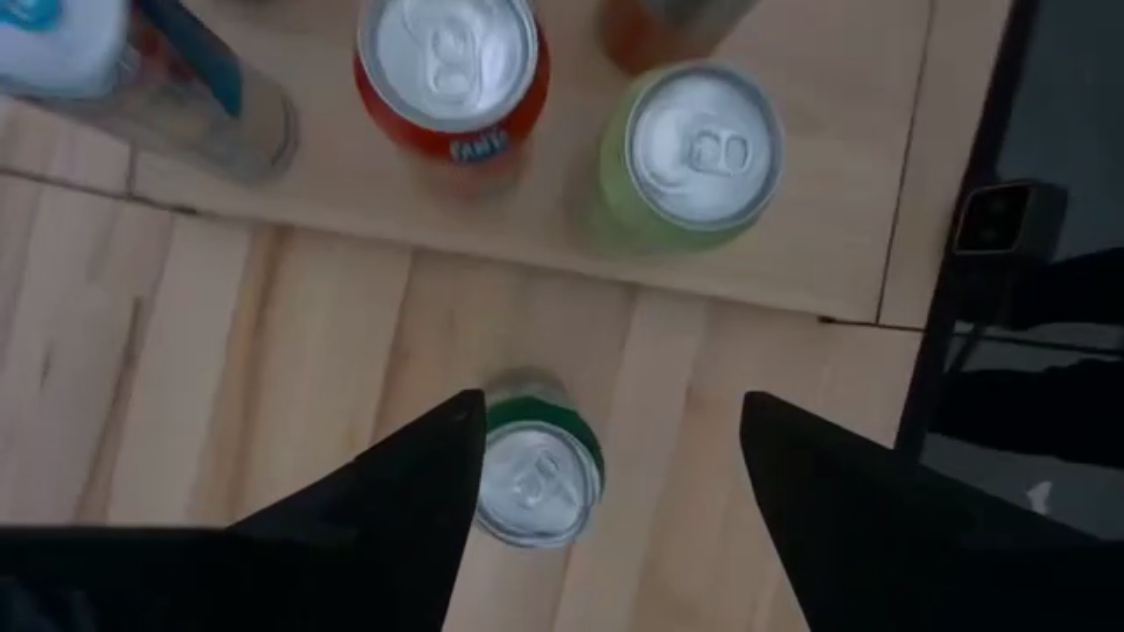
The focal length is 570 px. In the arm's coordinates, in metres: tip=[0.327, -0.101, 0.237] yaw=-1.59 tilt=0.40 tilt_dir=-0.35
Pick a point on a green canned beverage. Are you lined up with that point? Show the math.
Green canned beverage: pixel (536, 478)
Where the gripper would land: (531, 364)
Offset right in the image ≈ -0.007 m
Offset up in the image ≈ -0.040 m
Image right, in the arm's axes = (cos(yaw), sin(yaw)) = (cos(-1.59), sin(-1.59)) = (-0.019, -1.000)
Image up, in the arm's axes = (-sin(yaw), cos(yaw)) = (1.000, -0.019)
Move = offset right × image right + offset up × image up = -0.007 × (-0.019, -1.000) + (-0.040) × (1.000, -0.019) = (-0.040, 0.008) m
Goal = tip + move = (0.327, -0.101) + (-0.040, 0.008) = (0.287, -0.093) m
Length of the move = √((-0.040)² + 0.008²) = 0.041 m
Lined up (within 0.02 m)? 0.041 ≥ 0.02, so no
